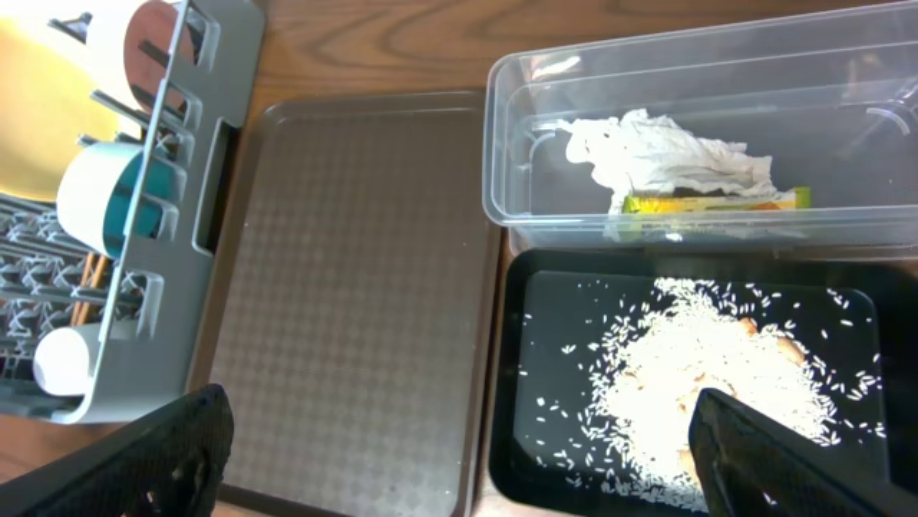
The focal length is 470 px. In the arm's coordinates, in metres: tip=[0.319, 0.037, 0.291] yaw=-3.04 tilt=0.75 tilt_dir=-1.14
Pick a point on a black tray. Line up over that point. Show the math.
Black tray: pixel (547, 275)
Going straight down, the gripper lands at: (565, 398)
Gap right in the image ≈ -0.009 m
Gap up in the image ≈ 0.100 m
Image right, in the arm's axes = (cos(yaw), sin(yaw)) = (cos(-3.04), sin(-3.04)) = (-0.995, -0.101)
Image up, in the arm's axes = (-sin(yaw), cos(yaw)) = (0.101, -0.995)
Move = gap right * image right + gap up * image up = -0.009 * (-0.995, -0.101) + 0.100 * (0.101, -0.995) = (0.019, -0.099) m
New position = tip + move = (0.319, 0.037) + (0.019, -0.099) = (0.338, -0.062) m
Distance to move = sqrt(0.019^2 + (-0.099)^2) = 0.101 m
Lined up before moving (within 0.02 m)? 0.101 >= 0.02, so no
